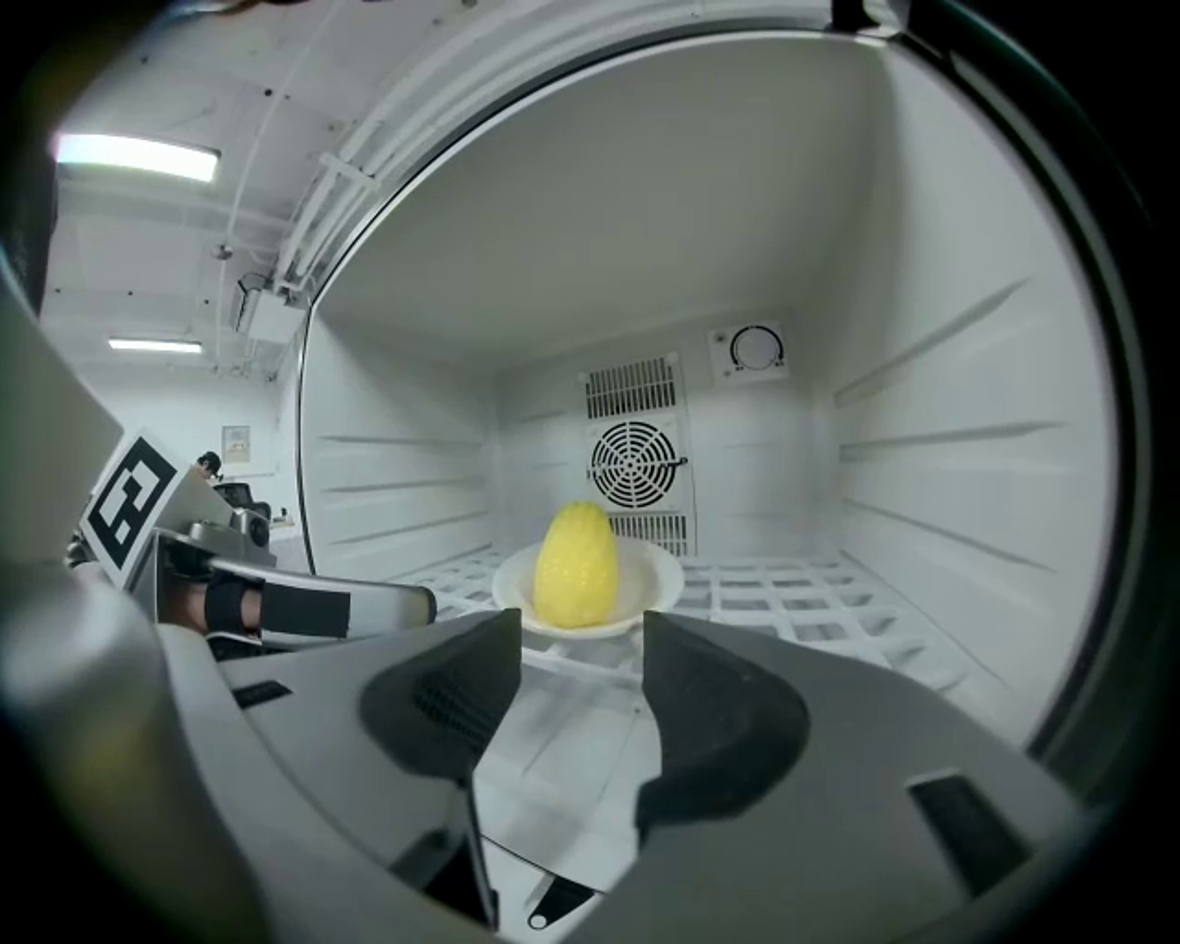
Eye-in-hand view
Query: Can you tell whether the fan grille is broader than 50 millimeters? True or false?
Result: true
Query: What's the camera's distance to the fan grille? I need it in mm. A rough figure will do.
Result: 254 millimeters
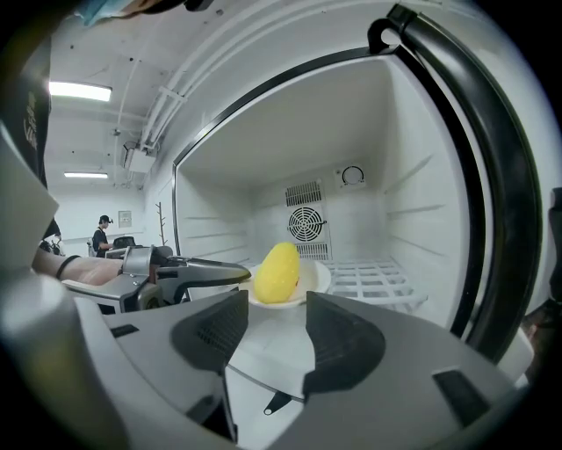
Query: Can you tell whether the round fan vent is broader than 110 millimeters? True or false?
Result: false
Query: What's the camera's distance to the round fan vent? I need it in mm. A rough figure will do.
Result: 309 millimeters
